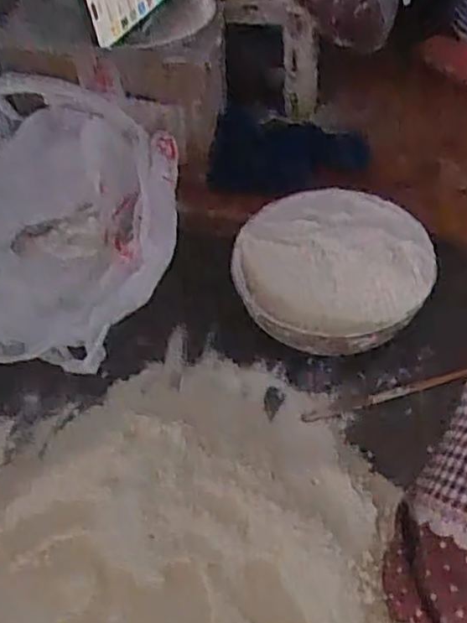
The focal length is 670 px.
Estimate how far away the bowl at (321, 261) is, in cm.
64.0
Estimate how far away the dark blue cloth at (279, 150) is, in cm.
74.7
